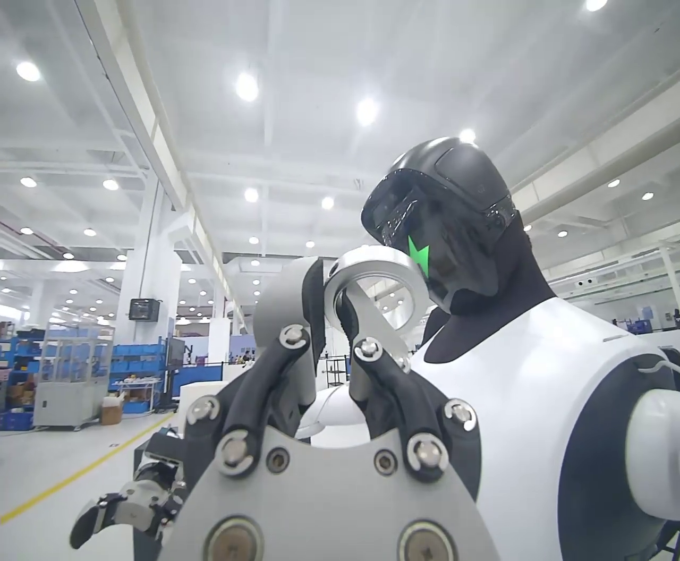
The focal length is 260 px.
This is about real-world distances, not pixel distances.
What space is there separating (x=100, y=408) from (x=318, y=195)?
680.9cm

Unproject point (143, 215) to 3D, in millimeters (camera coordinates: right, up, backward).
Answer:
(-4277, 1548, -5596)

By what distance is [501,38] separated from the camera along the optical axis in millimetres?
3458

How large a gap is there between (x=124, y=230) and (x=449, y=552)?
8469 millimetres

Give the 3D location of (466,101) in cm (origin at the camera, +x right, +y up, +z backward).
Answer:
(244.4, 329.8, -440.3)

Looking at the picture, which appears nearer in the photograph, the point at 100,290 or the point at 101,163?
the point at 101,163

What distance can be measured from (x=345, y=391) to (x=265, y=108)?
212.54 inches

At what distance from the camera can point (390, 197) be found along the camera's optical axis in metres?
0.336

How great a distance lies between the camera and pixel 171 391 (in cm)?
584.1

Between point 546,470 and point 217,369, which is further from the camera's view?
point 217,369

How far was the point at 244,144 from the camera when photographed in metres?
5.206

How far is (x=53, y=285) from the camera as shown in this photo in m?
6.731

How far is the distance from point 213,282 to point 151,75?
229.39 inches

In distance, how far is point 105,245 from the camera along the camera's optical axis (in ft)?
20.962

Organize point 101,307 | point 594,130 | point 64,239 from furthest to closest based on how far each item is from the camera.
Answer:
point 101,307 > point 64,239 > point 594,130

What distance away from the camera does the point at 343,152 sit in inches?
212.58

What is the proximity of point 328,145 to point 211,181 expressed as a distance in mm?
2914

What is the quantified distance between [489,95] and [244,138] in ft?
15.267

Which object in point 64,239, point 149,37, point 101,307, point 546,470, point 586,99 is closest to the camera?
point 546,470

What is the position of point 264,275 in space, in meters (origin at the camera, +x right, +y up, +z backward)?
(-2.420, 0.297, -9.246)

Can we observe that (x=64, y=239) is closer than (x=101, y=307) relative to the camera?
Yes

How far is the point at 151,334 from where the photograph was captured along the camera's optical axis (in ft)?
18.160

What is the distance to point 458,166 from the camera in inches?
11.68
